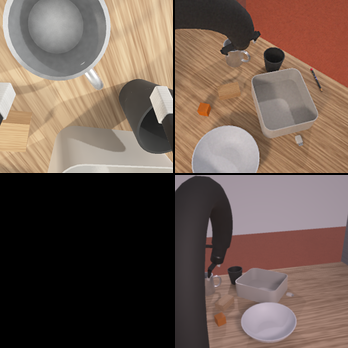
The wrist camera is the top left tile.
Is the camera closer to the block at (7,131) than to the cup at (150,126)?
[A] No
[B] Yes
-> [B]
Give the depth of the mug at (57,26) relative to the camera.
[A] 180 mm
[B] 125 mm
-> [A]
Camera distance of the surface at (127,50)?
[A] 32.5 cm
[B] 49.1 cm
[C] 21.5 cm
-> [C]
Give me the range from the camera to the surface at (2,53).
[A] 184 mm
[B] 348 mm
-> [A]
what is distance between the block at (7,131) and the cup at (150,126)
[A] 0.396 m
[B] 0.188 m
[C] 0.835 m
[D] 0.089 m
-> [B]
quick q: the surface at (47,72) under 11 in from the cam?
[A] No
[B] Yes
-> [B]
